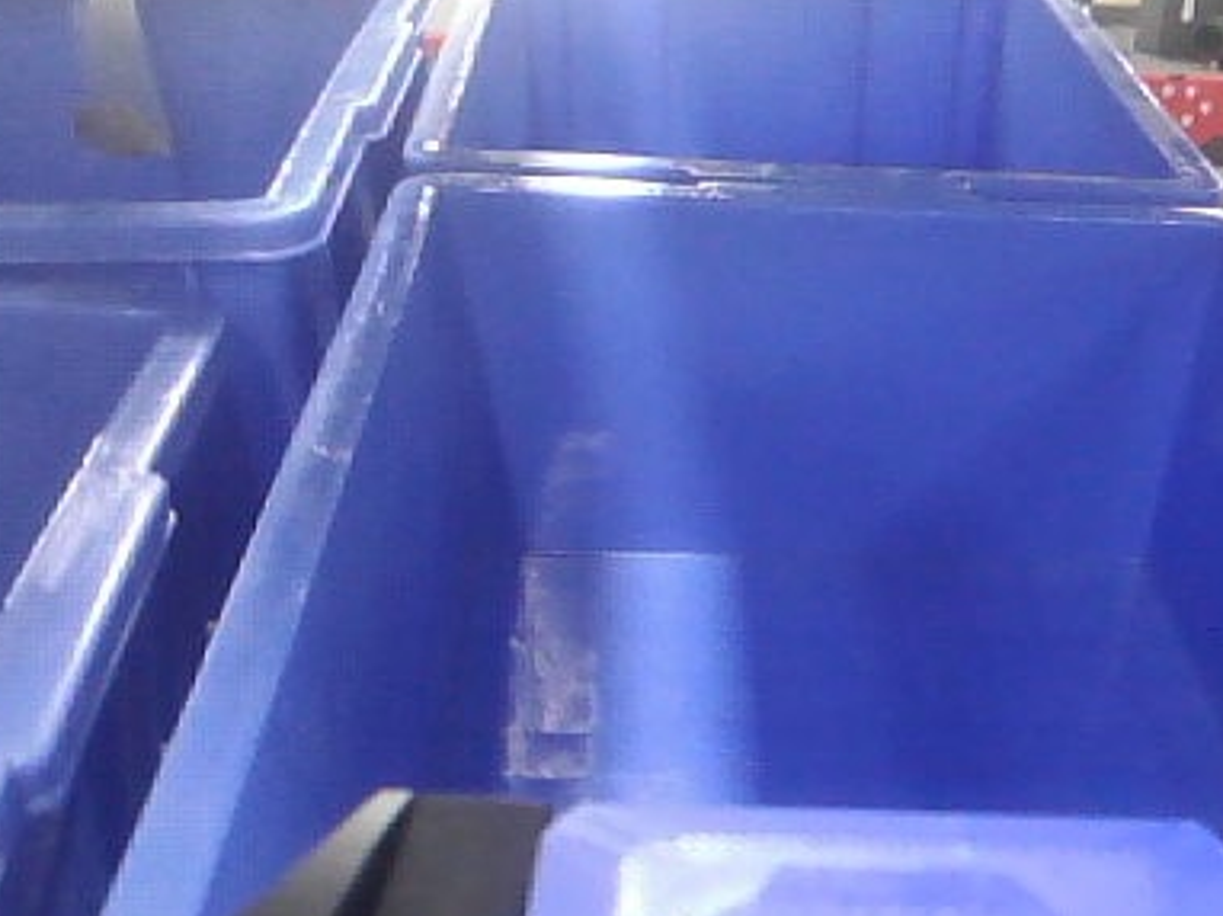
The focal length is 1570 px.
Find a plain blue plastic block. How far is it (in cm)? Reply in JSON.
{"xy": [613, 49], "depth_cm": 103.1}
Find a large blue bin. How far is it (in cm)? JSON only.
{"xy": [693, 491], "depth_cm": 68.0}
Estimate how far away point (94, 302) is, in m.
0.506
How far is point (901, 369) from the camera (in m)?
0.660
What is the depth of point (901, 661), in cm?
64.7
